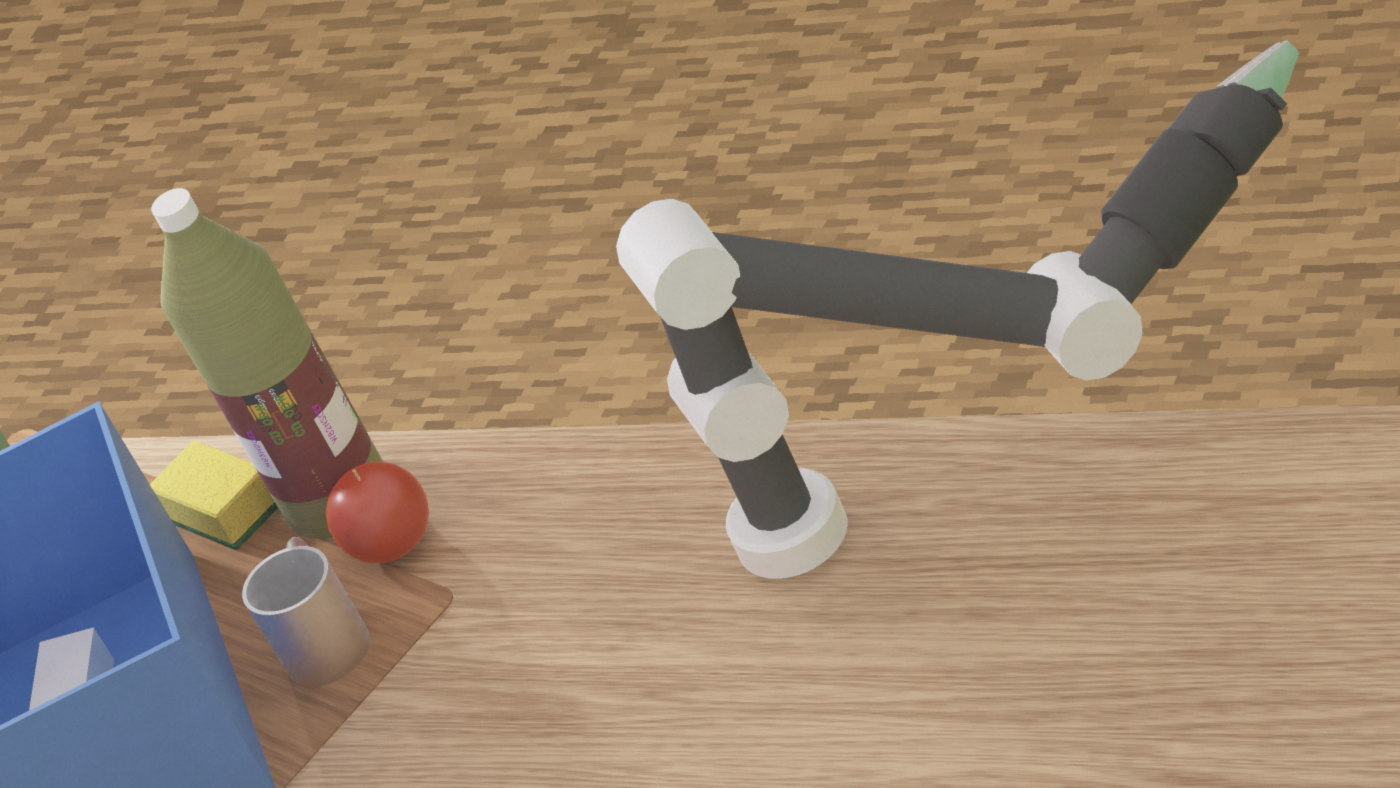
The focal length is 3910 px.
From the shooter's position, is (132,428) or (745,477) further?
(132,428)

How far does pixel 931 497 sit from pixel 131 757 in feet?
1.96

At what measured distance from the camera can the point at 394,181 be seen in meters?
4.72

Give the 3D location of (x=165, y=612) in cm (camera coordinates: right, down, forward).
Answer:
(-37.3, 15.3, 273.1)

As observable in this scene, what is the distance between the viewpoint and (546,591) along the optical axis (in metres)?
2.87

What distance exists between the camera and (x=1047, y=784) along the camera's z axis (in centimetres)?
256.7

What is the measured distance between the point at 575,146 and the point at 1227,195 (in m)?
2.00

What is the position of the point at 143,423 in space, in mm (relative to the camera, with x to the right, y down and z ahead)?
(-646, 34, 4540)

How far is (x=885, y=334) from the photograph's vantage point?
13.775ft

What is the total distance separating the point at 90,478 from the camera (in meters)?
2.97

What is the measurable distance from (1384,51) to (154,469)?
1680 millimetres

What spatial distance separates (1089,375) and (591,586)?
0.42 m

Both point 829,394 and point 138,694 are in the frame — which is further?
point 829,394

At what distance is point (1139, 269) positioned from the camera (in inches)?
105.83

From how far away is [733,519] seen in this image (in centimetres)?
280.7

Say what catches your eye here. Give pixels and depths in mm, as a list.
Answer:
- sponge (214, 495): 3024 mm
- bottle (259, 362): 2888 mm

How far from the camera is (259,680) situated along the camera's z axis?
2910mm

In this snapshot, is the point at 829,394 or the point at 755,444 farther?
the point at 829,394
